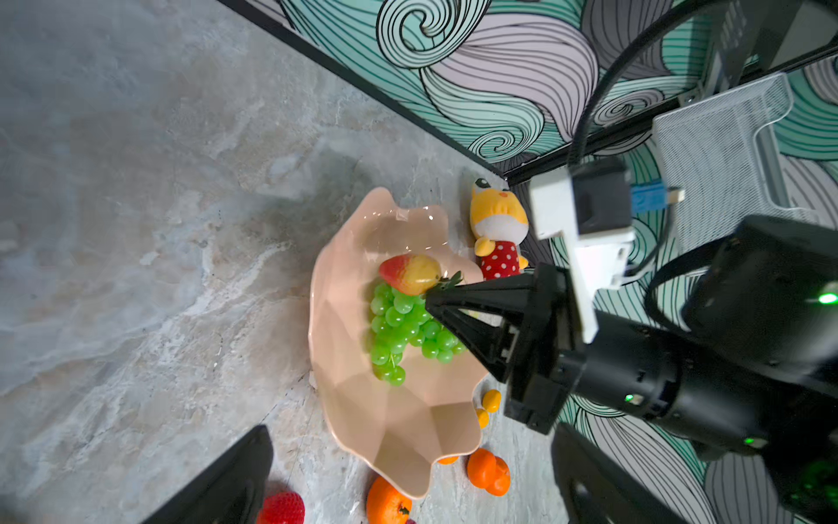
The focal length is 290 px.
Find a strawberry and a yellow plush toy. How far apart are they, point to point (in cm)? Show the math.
Strawberry: pixel (411, 271), depth: about 22.4 cm
Yellow plush toy: pixel (499, 217), depth: about 47.5 cm
Difference in the image plane: about 16.1 cm
Depth difference = 47.5 - 22.4 = 25.1 cm
Total distance = sqrt(difference in the image plane^2 + depth difference^2) = sqrt(16.1^2 + 25.1^2) = 29.8 cm
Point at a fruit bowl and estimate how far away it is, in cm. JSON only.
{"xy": [403, 426], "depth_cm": 27.8}
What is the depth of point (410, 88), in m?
0.451
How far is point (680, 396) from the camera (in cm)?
16.4
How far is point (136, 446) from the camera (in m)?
0.166
